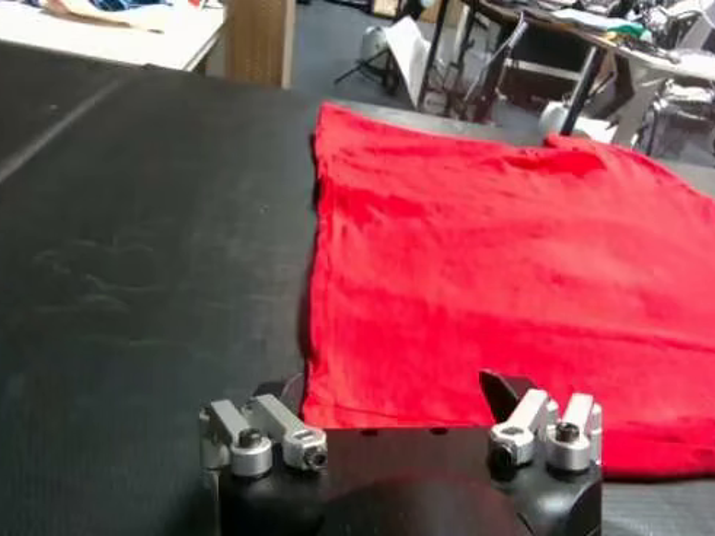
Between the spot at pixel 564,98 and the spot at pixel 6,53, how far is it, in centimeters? 396.4
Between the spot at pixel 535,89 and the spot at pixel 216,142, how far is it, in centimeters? 394.8
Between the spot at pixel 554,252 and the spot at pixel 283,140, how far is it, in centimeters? 28.6
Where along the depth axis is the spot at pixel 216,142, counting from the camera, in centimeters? 46.4
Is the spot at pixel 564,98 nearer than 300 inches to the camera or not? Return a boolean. true
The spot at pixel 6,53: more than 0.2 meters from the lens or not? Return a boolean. true
